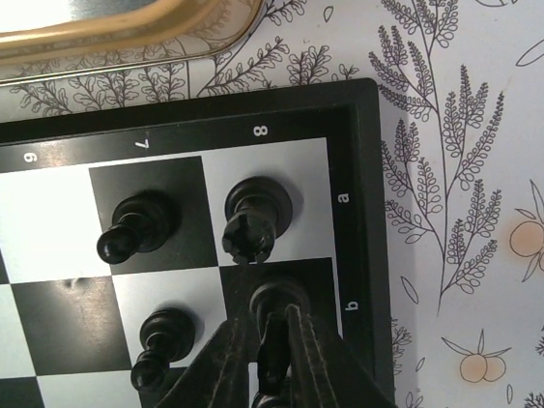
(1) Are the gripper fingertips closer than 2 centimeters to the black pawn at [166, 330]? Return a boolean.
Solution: False
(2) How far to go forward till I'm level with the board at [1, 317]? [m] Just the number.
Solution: 0.023
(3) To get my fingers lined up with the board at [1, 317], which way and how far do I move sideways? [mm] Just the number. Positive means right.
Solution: -84
